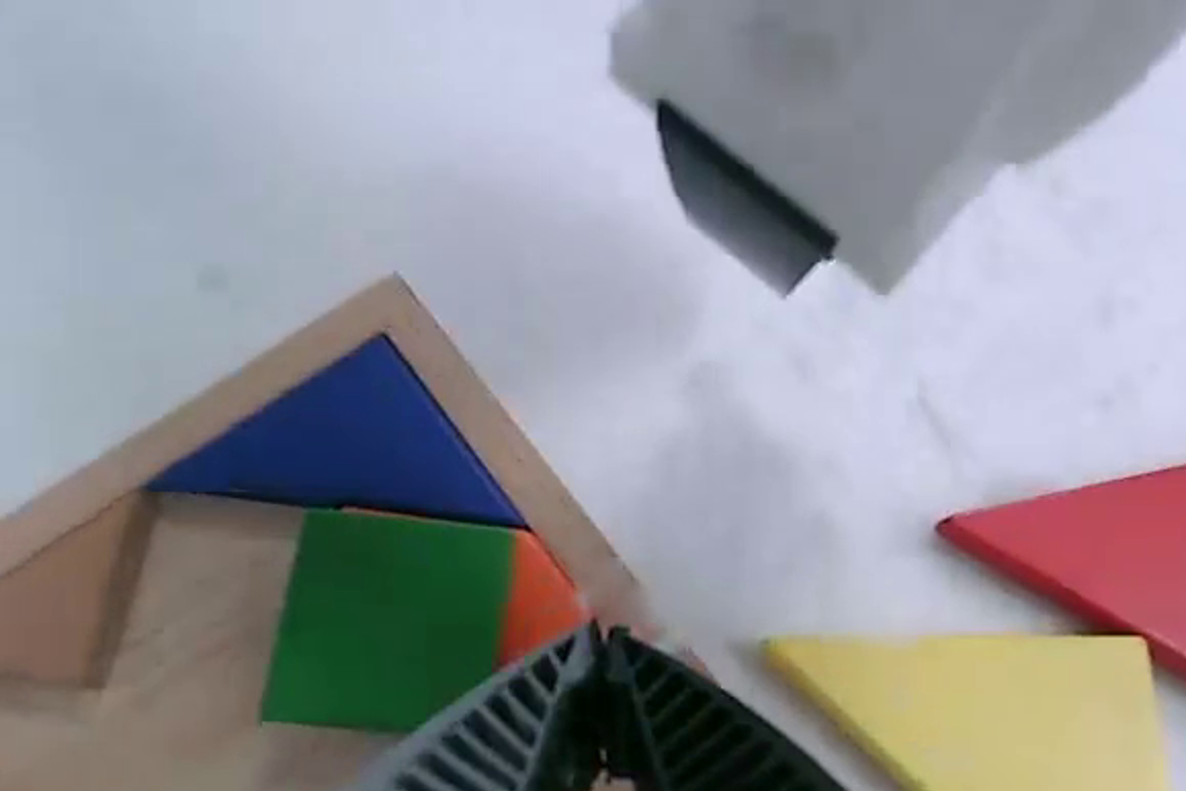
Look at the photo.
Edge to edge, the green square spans 1.4 inches.
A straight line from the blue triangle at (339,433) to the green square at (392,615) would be 1.5 inches long.
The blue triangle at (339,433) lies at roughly 6.7 inches from the camera.
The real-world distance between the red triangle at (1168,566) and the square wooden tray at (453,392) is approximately 5.4 inches.
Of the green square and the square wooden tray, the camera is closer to the green square.
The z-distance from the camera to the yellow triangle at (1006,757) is 6.3 inches.
